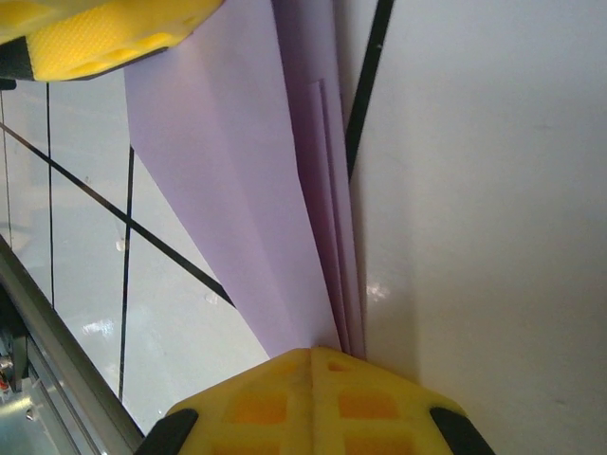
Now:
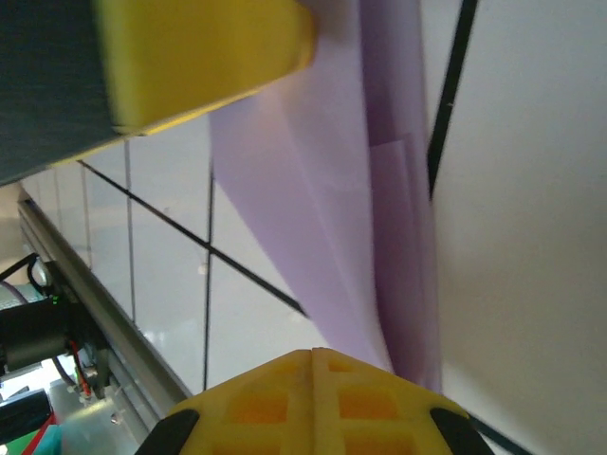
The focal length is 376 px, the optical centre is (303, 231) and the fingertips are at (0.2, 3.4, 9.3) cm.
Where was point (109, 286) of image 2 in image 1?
[29, 267]
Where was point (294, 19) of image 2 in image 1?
out of view
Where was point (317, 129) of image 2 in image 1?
[233, 73]
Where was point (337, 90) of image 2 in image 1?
[253, 25]
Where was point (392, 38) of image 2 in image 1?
out of view
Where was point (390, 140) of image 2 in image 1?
[305, 83]
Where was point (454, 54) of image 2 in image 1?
out of view
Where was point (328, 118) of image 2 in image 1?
[244, 58]
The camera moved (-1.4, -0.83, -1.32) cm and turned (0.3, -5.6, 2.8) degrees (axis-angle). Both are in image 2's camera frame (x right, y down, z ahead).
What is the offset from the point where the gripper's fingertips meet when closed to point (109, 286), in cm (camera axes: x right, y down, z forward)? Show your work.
Match in image 1: (29, 267)
Lens distortion: small
Corrected for the turn = (29, 267) rotated by (-0.3, 5.6, -2.8) degrees = (83, 278)
Shift in x = 83 - 109 = -26 px
Pixels from centre = 83 - 303 = -220 px
Depth = (focal length · move right - pixels from centre · move ahead) / shift = (376 · (-1.4) - (-220) · (-1.32)) / (-26) = (-526.4 - 290.4) / (-26) = -816.8 / (-26) = 31.4 cm
Right of the camera = (x - centre x) · depth / focal length = (109 - 303) · 31.4 / 376 = -16.2 cm
Down from the camera = (y - centre y) · depth / focal length = (286 - 231) · 31.4 / 376 = 4.6 cm
Offset = (right, down, depth) - fingertips = (-16.2, 4.6, 31.4) - (0.2, 3.4, 9.3) = (-16.4, 1.2, 22.1) cm
Between the fingers? no
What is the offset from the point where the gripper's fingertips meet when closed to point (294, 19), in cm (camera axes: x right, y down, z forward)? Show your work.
Match in image 1: out of view, so can't triangulate
Estimated depth ≈ 7.6 cm
Right of the camera = (x - centre x) · depth / focal length = (294 - 303) · 7.6 / 376 = -0.2 cm
Down from the camera = (y - centre y) · depth / focal length = (19 - 231) · 7.6 / 376 = -4.3 cm
Offset = (right, down, depth) - fingertips = (-0.2, -4.3, 7.6) - (0.2, 3.4, 9.3) = (-0.4, -7.7, -1.7) cm
Between the fingers? no
